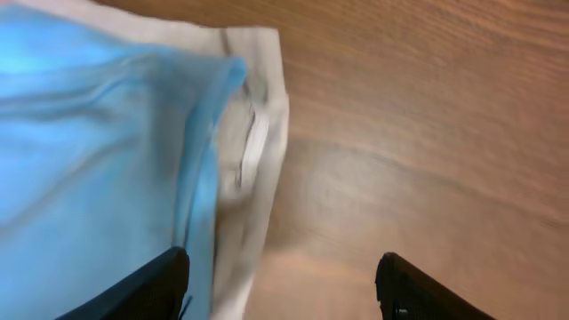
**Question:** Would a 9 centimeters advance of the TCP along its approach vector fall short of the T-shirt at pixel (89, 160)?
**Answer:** nope

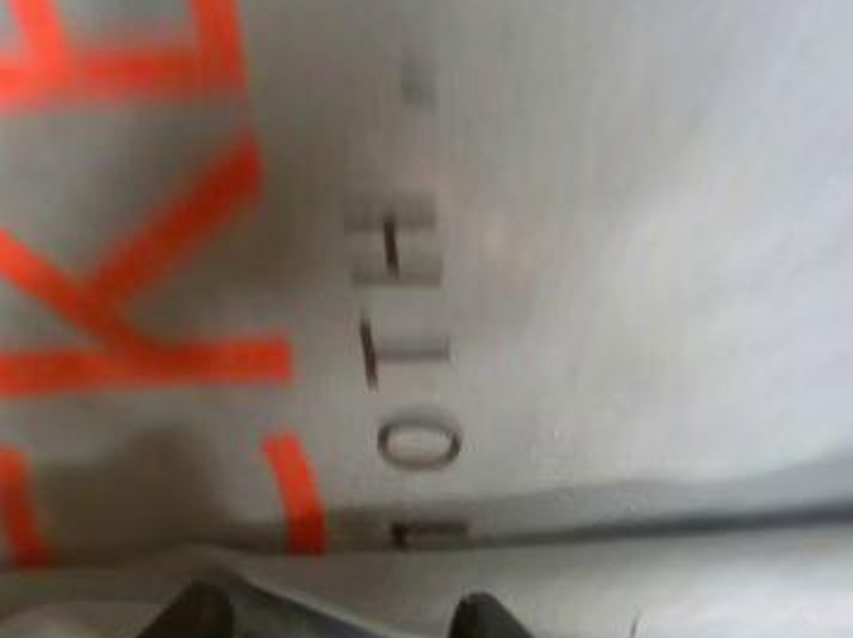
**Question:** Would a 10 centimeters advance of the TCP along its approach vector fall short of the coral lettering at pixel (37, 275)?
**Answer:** nope

